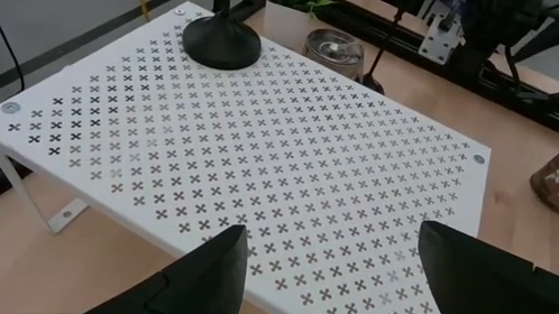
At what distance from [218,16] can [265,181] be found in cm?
15.8

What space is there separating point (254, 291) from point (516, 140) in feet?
1.741

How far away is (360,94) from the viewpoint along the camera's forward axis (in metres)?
0.324

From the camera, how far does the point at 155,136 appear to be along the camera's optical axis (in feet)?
0.828

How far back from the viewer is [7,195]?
0.350 metres

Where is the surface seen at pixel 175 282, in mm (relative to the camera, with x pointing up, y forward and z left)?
(-24, 70, 20)

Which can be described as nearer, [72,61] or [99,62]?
[99,62]

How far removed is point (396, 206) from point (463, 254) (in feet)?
0.574

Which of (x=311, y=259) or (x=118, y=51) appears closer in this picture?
(x=311, y=259)

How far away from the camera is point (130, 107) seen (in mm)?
266

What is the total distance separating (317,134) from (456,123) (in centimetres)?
36.0

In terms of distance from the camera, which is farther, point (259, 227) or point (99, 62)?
point (99, 62)

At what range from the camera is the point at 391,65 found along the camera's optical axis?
618 mm

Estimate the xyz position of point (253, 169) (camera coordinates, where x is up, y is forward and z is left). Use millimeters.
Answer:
(-9, 248, 18)

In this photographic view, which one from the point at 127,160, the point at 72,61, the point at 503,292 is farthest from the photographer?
the point at 72,61

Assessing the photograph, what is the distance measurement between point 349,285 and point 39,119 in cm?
22.3

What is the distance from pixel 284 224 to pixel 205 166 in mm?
66

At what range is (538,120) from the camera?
586 mm

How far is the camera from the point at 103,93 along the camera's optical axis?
269 millimetres

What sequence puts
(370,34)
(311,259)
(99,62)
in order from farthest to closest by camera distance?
(370,34) → (99,62) → (311,259)

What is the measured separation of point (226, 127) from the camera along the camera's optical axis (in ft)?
0.885

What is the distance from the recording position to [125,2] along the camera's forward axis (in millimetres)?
2143

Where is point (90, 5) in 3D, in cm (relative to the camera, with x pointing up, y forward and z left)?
(83.1, 206.4, 103.4)
